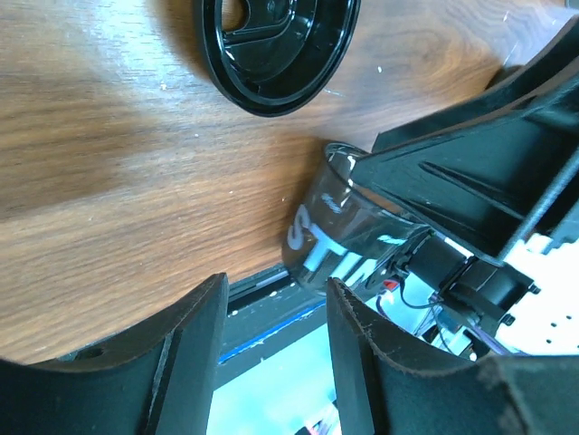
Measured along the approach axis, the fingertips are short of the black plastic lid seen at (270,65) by 9.5cm.
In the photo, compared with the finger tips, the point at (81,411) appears lower.
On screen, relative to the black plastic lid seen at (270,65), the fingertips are lower.
